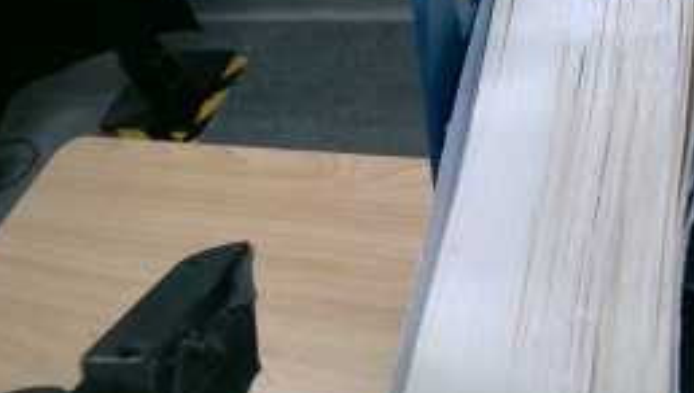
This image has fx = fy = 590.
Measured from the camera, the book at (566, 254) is 8 cm away.
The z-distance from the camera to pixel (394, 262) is 39 cm.
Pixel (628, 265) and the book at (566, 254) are 1 cm apart.
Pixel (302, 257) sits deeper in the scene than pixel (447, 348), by 34 cm.
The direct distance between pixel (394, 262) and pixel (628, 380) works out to 32 cm.
